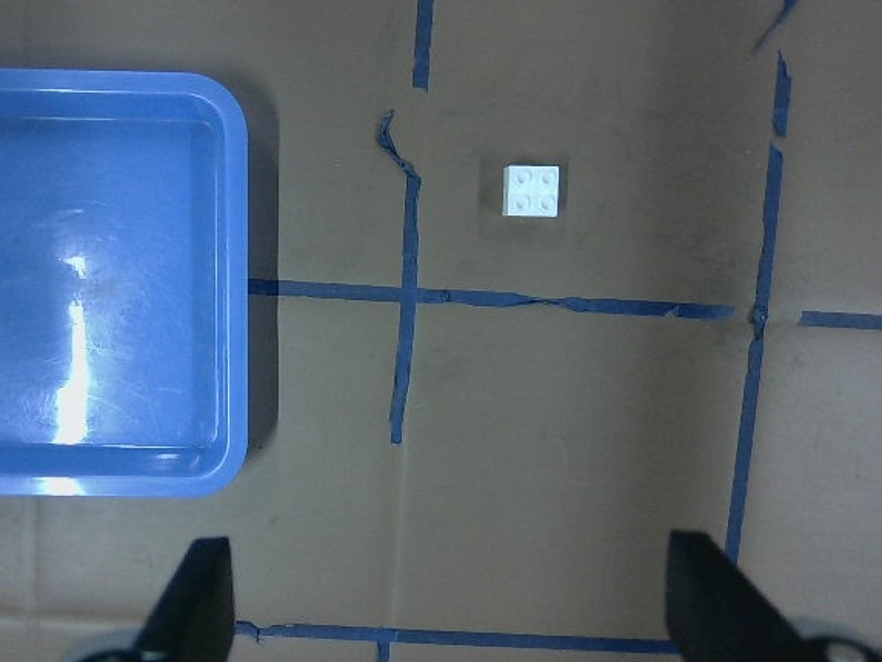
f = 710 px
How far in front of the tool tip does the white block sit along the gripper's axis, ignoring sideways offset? 30.1 cm
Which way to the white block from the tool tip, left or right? right
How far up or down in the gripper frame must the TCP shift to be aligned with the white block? up: 9.7 cm
